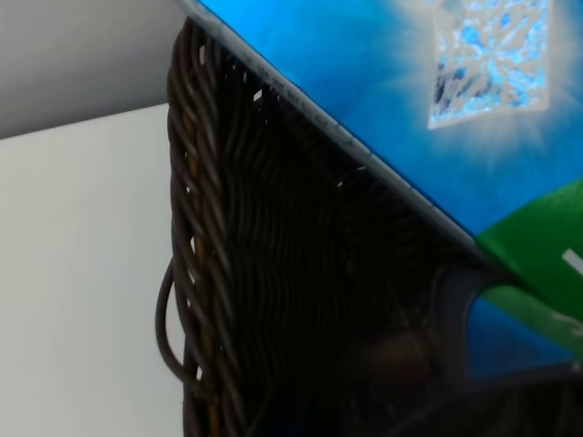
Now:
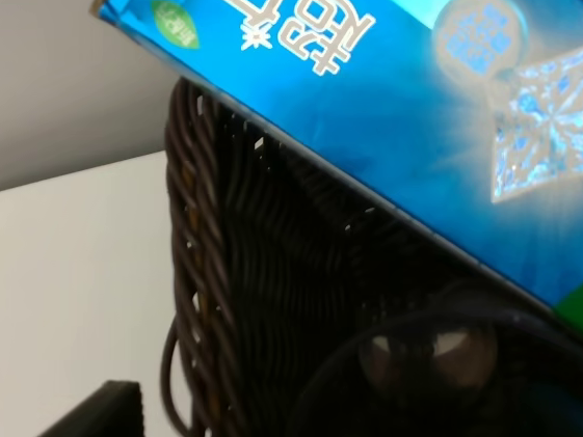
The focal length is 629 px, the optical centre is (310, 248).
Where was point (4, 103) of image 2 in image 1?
[5, 52]
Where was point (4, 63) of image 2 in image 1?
[6, 12]
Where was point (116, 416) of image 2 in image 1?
on the gripper
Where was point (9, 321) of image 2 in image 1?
[10, 265]
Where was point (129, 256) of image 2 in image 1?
[127, 206]
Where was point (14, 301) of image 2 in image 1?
[14, 246]
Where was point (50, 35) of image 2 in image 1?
out of view
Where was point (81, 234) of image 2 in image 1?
[80, 183]
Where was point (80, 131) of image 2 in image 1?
[78, 82]
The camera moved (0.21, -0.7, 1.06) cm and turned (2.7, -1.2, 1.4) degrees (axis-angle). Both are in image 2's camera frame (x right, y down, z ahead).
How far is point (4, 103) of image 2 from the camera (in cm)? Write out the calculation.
Same point in image 1: (5, 52)
Lens distortion: small
With the camera's turn undone = (5, 52) rotated by (-2.7, 1.2, -1.4) degrees = (21, 93)
Parallax in x = 21 - 4 = 17 px
Pixels from centre = 21 - 310 = -289 px
Depth = (focal length × move right - pixels from centre × move ahead) / parallax = (629 × 0.21 - (-289) × 1.06) / 17 = (132.09 - (-306.34)) / 17 = 438.43 / 17 = 25.8 cm
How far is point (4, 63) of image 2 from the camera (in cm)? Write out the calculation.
Same point in image 1: (6, 12)
Lens distortion: small
With the camera's turn undone = (6, 12) rotated by (-2.7, 1.2, -1.4) degrees = (22, 54)
Parallax in x = 22 - 4 = 18 px
Pixels from centre = 22 - 310 = -288 px
Depth = (focal length × move right - pixels from centre × move ahead) / parallax = (629 × 0.21 - (-288) × 1.06) / 18 = (132.09 - (-305.28)) / 18 = 437.37 / 18 = 24.3 cm
